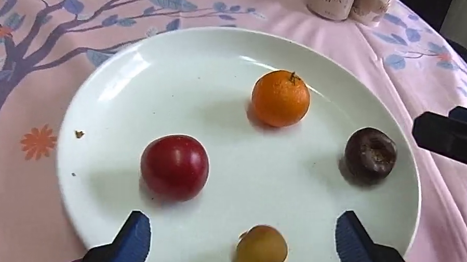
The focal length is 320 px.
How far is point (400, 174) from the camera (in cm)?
22.5
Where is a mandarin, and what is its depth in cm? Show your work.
Location: (279, 93)
Opposite edges: (251, 98), (309, 98)
Span in the image = 309 - 251 = 58 px
Physical span ≈ 4.5 cm
Distance from the camera = focal length * physical span / span in the image = 320 * 4.5 / 58 = 24.8 cm
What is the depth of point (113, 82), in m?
0.23
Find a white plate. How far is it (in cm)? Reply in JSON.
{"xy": [187, 81], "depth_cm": 27.3}
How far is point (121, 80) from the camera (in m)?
0.24
